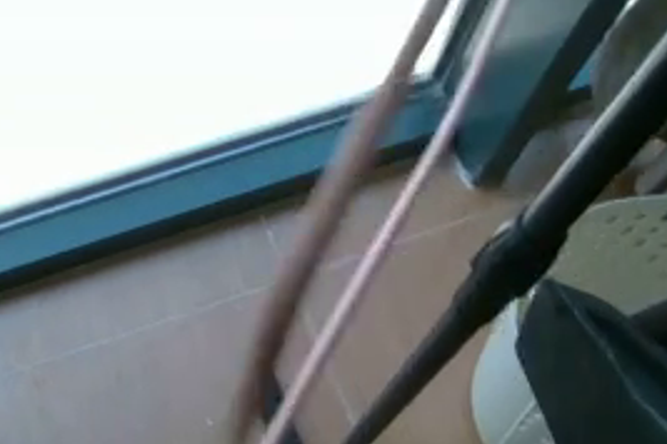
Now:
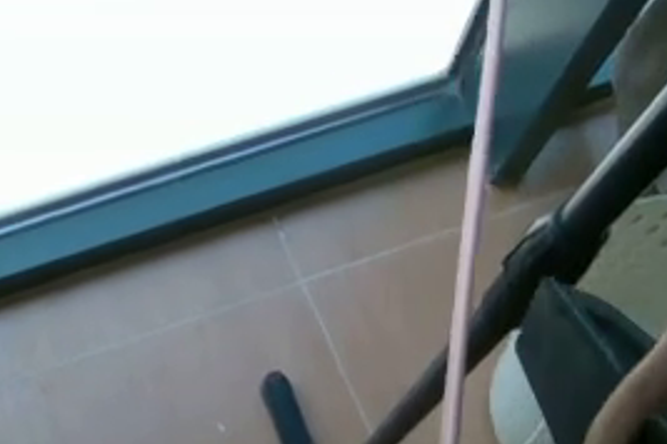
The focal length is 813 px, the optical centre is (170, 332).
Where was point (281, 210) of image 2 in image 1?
[268, 209]
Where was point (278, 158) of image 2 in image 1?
[266, 157]
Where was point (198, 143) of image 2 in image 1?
[188, 142]
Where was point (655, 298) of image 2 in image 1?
[634, 297]
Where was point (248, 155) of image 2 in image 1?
[237, 155]
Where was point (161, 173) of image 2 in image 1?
[151, 171]
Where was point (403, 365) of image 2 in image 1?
[385, 361]
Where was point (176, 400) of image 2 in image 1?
[165, 394]
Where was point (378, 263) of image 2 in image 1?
[363, 261]
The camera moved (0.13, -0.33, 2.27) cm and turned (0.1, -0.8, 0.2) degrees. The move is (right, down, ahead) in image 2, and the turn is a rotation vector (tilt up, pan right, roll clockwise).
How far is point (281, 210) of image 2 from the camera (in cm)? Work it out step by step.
In image 1: (268, 209)
Lens distortion: small
Corrected for the turn = (268, 209) rotated by (-0.1, 0.8, -0.2) degrees = (279, 210)
Shift in x = 279 - 281 = -2 px, too small to triangulate
Estimated depth: about 128.8 cm
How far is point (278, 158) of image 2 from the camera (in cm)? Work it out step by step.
In image 1: (266, 157)
Lens distortion: small
Corrected for the turn = (266, 157) rotated by (-0.1, 0.8, -0.2) degrees = (277, 158)
Shift in x = 277 - 278 = -1 px, too small to triangulate
Estimated depth: about 128.3 cm
